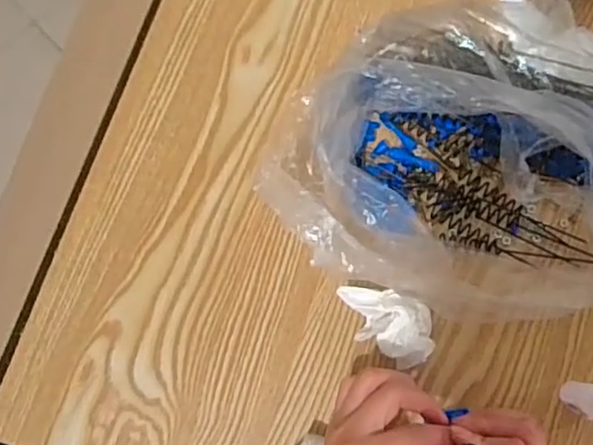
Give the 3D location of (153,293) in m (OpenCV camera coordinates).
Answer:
(-0.105, 0.056, 0.496)

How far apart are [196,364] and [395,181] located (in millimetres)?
204

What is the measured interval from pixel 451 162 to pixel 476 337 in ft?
0.454

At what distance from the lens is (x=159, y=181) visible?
51.9 centimetres

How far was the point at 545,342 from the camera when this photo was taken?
453 millimetres

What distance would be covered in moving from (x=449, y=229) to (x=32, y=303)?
0.320 m

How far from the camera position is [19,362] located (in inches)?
19.52

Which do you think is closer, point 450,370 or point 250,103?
point 450,370

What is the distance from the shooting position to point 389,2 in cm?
53.9

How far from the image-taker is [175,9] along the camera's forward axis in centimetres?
55.9

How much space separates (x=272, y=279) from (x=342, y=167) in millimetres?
102

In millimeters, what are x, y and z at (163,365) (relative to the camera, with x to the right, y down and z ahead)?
(-97, 108, 481)

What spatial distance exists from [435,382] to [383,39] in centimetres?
25.2

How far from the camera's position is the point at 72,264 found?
1.671ft

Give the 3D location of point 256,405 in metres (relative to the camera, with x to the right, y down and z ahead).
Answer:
(-0.029, 0.137, 0.465)

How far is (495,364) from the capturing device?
454 mm

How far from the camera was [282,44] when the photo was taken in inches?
21.12

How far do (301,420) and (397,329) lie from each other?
0.098 metres

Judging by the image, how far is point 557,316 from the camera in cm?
45.6

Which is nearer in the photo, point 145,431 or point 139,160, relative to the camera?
point 145,431

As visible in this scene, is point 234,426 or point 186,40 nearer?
point 234,426
